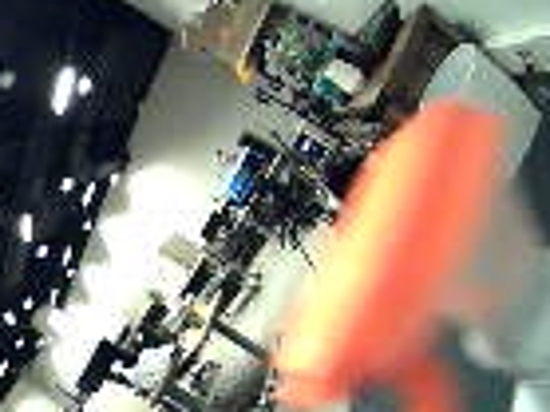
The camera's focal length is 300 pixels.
> Estimate the camera's range to the spot at x=267, y=299. Reply in plain English.
It's 3.65 m away.
> How far from the camera would you say the spot at x=37, y=152 is? Reply in plain English.
It's 3.48 m away.
> Which sits in front relative to the camera, the spot at x=128, y=188 or the spot at x=85, y=144? Reply in plain English.
The spot at x=85, y=144 sits closer.
> what is distance of the spot at x=235, y=128 to the camera
Reply in plain English.
It's roughly 5.82 m from the lens.
> Please report the distance between the lens and the spot at x=271, y=239. Reply in plain English.
The depth is 5.33 m.
> Is the spot at x=45, y=207 less than 2 m away from where the picture was taken?
No
